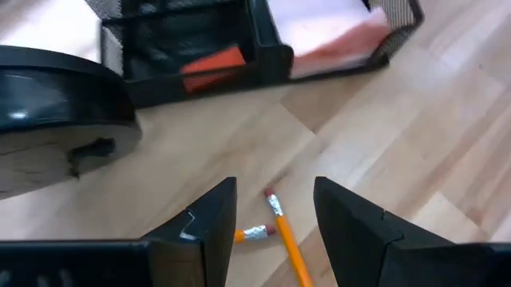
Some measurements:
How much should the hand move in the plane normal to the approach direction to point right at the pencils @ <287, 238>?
Right: 9 millimeters and down: 61 millimeters
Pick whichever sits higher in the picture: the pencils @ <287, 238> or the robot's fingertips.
The robot's fingertips
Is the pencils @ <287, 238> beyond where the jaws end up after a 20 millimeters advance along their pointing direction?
Yep
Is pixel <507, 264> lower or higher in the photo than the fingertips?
Lower
